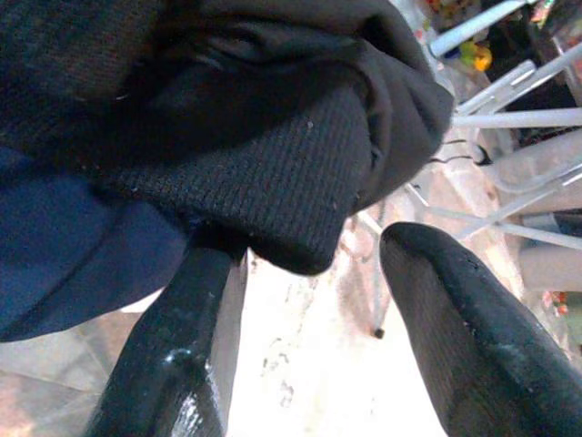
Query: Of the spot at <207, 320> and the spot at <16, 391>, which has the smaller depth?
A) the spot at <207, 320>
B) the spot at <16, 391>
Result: A
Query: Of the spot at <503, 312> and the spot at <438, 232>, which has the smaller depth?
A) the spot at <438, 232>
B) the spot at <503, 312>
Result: B
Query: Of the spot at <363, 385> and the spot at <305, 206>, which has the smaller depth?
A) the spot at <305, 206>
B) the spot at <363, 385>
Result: A
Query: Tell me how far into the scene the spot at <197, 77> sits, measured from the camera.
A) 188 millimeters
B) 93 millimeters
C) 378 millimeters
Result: B
